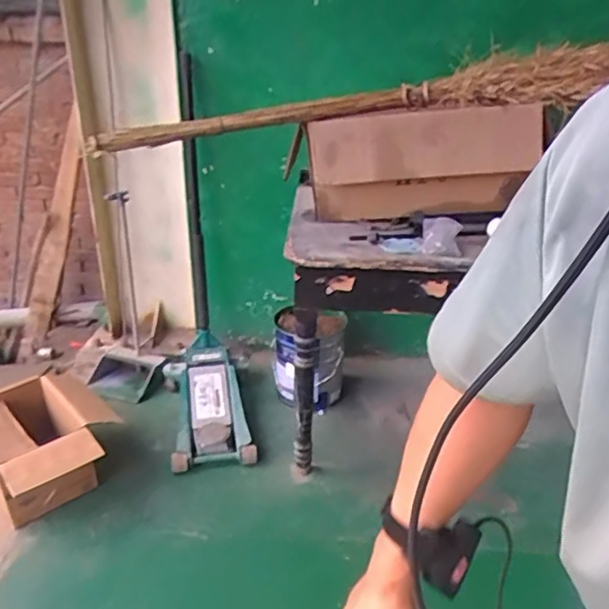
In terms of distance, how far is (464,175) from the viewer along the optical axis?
1652 millimetres

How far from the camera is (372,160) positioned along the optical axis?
1.647 m

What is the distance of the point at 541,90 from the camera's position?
1.598 metres

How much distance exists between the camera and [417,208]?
1688 mm

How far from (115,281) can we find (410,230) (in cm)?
142.9

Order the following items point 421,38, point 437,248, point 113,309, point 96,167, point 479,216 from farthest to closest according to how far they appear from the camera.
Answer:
point 113,309, point 96,167, point 421,38, point 479,216, point 437,248

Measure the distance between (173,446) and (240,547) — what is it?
41.0 cm

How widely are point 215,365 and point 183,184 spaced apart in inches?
27.75

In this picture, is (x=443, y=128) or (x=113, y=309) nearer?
(x=443, y=128)

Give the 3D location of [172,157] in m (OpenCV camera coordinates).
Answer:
(-0.472, -0.527, 2.084)

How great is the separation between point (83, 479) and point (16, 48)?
189.3 cm

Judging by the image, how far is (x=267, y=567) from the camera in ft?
5.092

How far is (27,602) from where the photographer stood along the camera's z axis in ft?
4.623

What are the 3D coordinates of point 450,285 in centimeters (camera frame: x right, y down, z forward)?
(37.9, -4.8, 150.6)

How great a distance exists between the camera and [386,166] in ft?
5.419

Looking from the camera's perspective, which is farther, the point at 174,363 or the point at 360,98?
the point at 174,363

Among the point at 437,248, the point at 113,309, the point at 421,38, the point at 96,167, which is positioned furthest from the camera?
the point at 113,309

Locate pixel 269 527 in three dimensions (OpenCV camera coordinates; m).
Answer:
(-0.100, 0.633, 1.648)

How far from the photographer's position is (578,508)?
12.43 inches

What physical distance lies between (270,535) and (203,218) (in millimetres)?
1142

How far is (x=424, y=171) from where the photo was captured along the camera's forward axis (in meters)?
1.654

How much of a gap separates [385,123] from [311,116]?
0.209 meters

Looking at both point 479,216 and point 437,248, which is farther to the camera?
point 479,216
